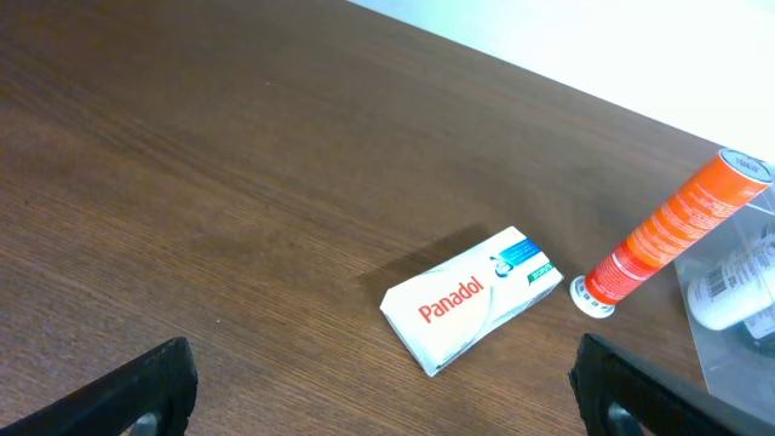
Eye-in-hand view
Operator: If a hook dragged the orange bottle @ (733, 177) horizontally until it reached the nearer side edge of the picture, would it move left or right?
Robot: right
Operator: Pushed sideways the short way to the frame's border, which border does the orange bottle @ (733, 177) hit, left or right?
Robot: right
